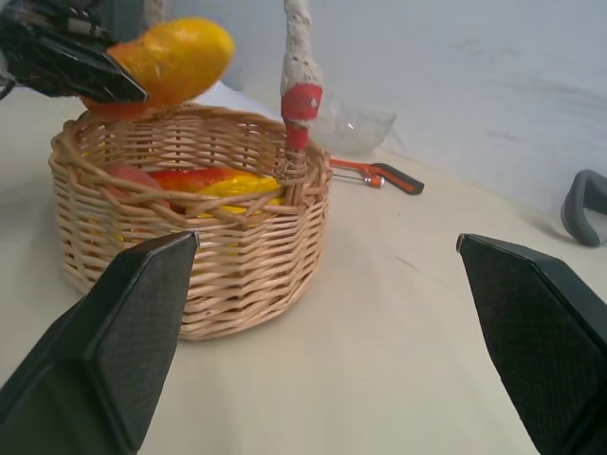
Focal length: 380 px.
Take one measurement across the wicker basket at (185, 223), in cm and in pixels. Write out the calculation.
True span ≈ 16.9 cm
Endpoints: (60, 234), (326, 212)
Span in pixels = √((326 − 60)² + (234 − 212)²) = 267 px
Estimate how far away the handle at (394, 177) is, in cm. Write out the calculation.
True span ≈ 9.1 cm
Endpoints: (372, 165), (422, 192)
Span in pixels = √((422 − 372)² + (192 − 165)²) = 57 px
Depth = focal length × true span / span in pixels = 380 × 9.1 / 57 = 60.7 cm
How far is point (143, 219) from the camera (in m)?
0.195
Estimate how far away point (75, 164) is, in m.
0.205
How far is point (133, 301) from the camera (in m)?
0.065
